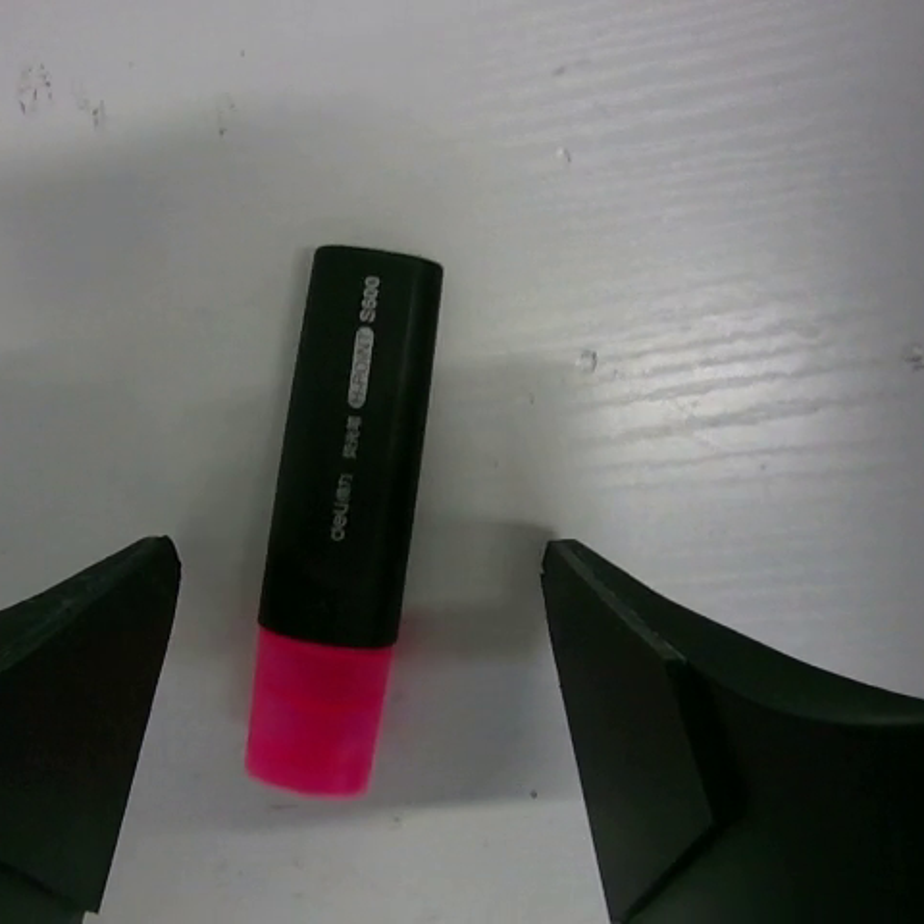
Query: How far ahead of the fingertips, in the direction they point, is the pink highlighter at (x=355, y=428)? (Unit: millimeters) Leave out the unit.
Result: 9
